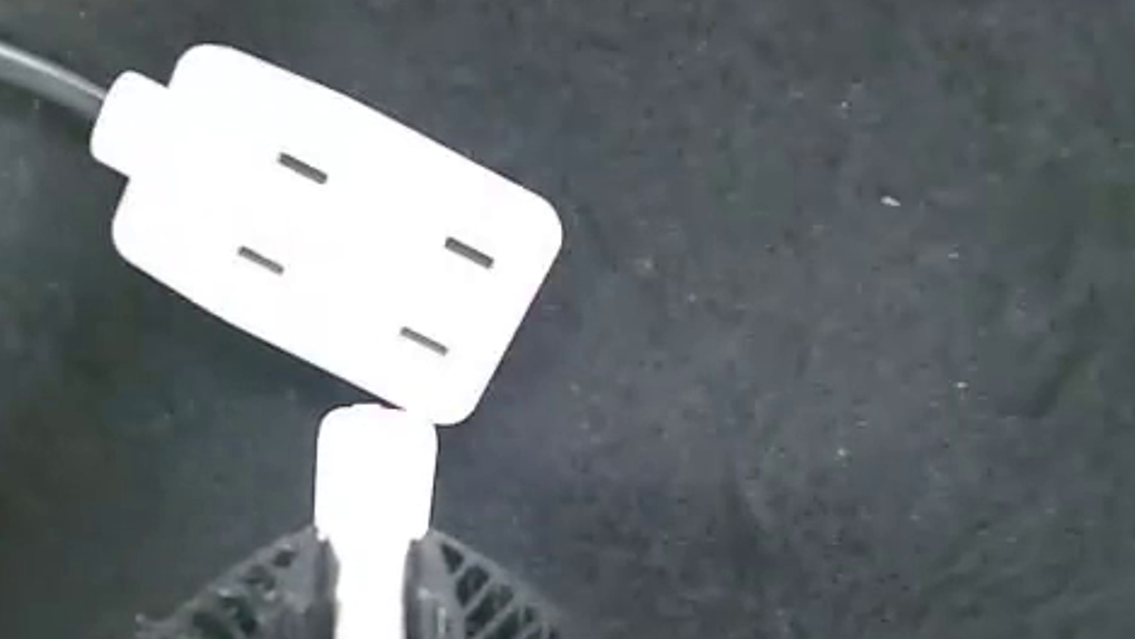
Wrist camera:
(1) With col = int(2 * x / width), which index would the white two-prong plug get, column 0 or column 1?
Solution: column 0
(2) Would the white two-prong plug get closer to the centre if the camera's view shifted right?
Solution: no
